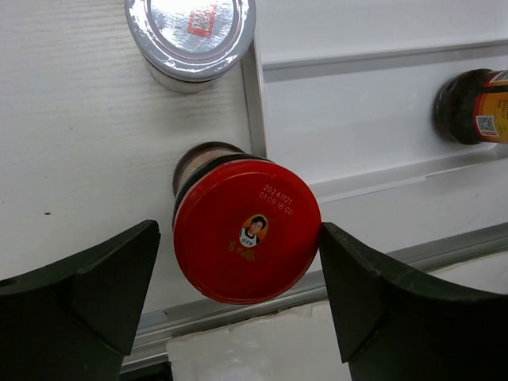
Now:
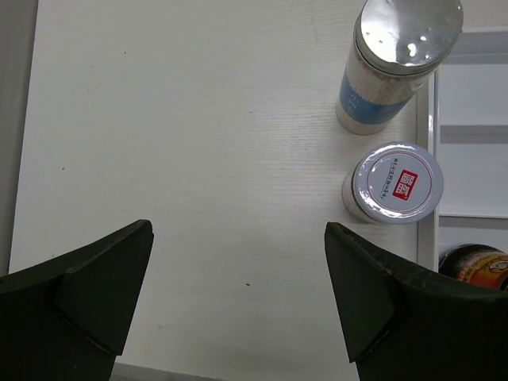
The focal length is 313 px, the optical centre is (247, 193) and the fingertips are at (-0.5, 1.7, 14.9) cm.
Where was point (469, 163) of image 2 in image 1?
out of view
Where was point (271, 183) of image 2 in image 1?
[32, 57]
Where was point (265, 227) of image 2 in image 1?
[45, 128]
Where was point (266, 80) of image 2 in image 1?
out of view
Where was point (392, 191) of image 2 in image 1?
[186, 27]
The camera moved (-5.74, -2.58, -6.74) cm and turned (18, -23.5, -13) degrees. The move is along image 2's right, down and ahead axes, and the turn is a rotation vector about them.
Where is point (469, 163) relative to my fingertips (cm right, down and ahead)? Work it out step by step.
Same point in image 1: out of view, so can't triangulate
Estimated depth ≈ 29.8 cm
Right of the camera ≈ 21.4 cm
Down from the camera ≈ -2.9 cm
Offset = (right, down, depth) - fingertips = (21.4, -2.9, 29.8) - (-0.5, 1.7, 14.9) = (21.9, -4.6, 14.9) cm
Between the fingers? no
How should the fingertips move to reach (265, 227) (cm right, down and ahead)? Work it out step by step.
Same point in image 1: (45, 128)
Lens distortion: small
Without the rotation = (45, 128) rotated by (-18, 23.5, 13) degrees = (204, 207)
Shift in x = 204 - 265 = -61 px
Pixels from centre = 204 - 247 = -43 px
Depth = (focal length × move right - pixels from centre × move ahead) / shift = (313 × (-5.74) - (-43) × (-6.74)) / (-61) = (-1796.62 - 289.82) / (-61) = -2086.44 / (-61) = 34.2 cm
Right of the camera = (x - centre x) × depth / focal length = (265 - 247) × 34.2 / 313 = 2.0 cm
Down from the camera = (y - centre y) × depth / focal length = (227 - 193) × 34.2 / 313 = 3.7 cm
Offset = (right, down, depth) - fingertips = (2.0, 3.7, 34.2) - (-0.5, 1.7, 14.9) = (2.5, 2.0, 19.3) cm
Between the fingers? no
